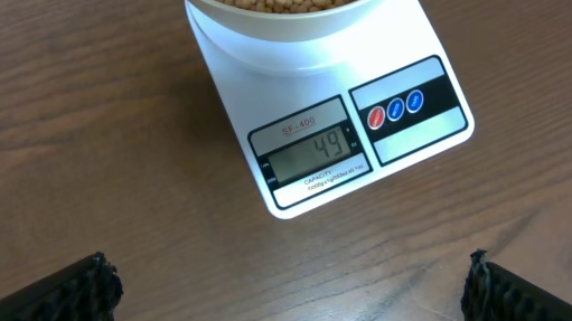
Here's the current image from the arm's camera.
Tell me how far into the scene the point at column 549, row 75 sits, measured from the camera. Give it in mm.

264 millimeters

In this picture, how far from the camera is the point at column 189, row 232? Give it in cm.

25 centimeters

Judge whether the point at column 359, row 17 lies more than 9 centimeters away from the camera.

yep

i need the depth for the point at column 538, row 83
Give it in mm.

263 millimeters

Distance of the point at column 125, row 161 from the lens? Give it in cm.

26 centimeters

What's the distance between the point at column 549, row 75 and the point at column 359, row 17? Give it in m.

0.18 meters

